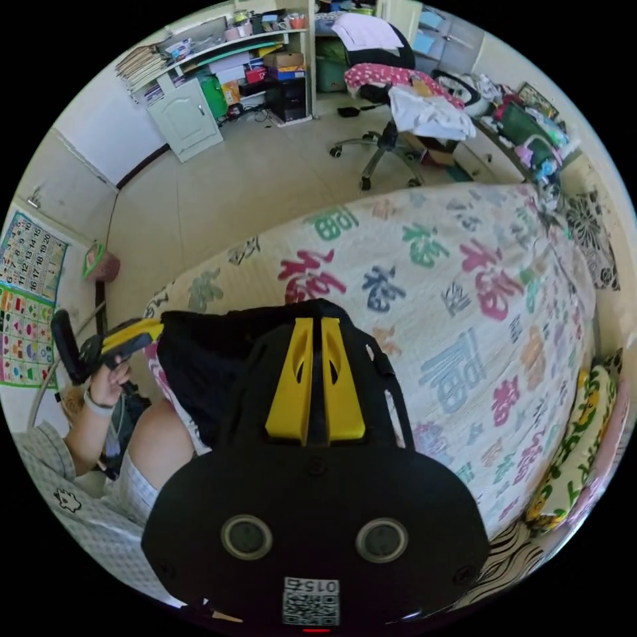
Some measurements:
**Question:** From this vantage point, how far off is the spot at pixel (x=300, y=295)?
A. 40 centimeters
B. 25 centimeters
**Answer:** B. 25 centimeters

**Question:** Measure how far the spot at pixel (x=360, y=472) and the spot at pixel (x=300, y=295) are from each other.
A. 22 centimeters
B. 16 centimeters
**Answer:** A. 22 centimeters

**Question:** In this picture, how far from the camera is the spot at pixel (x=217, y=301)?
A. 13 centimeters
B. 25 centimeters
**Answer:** B. 25 centimeters

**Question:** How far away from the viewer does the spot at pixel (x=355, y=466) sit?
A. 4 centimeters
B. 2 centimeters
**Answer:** A. 4 centimeters

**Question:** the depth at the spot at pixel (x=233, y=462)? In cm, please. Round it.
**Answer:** 4 centimeters

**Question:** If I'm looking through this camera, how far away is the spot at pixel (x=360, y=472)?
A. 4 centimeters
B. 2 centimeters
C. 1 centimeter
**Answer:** A. 4 centimeters

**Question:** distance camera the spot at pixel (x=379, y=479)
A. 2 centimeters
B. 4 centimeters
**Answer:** B. 4 centimeters

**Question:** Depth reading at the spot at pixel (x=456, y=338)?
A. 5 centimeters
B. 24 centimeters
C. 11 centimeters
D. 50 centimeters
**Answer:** B. 24 centimeters

